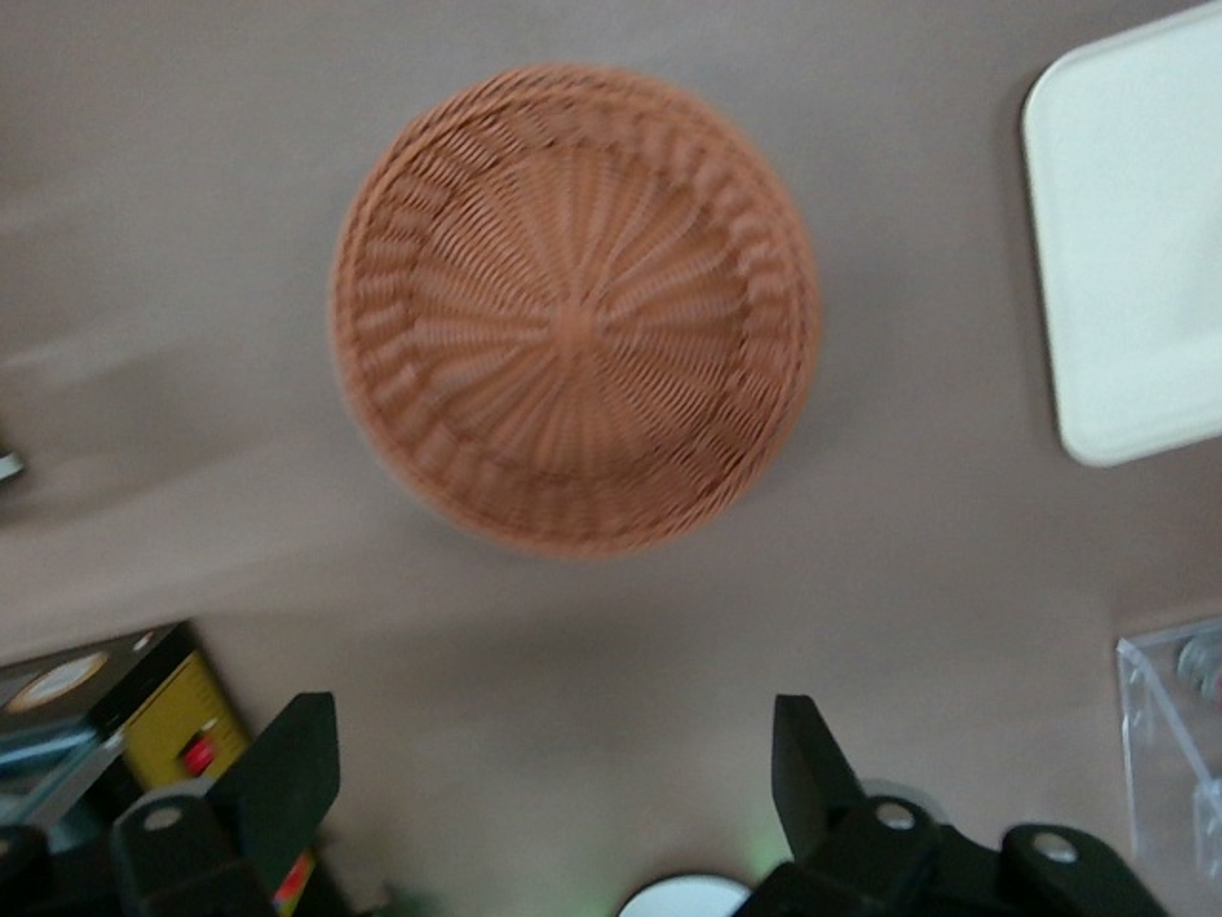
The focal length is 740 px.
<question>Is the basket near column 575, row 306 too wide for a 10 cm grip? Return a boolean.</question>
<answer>True</answer>
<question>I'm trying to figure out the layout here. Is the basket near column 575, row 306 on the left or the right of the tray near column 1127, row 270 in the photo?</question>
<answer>left</answer>
